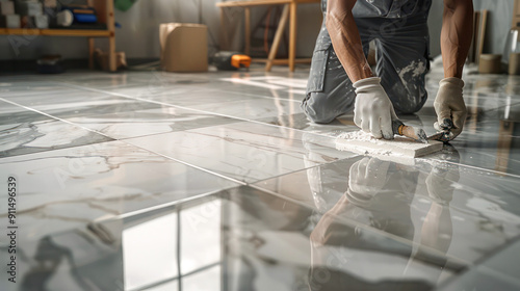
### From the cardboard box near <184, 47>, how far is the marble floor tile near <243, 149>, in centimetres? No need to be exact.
around 265 centimetres

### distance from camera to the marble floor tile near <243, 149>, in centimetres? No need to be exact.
around 210 centimetres

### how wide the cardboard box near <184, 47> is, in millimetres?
around 379 millimetres

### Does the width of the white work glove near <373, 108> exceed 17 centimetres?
no

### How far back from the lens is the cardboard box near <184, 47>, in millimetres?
around 4632 millimetres

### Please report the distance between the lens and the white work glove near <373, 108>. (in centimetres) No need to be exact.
around 207 centimetres

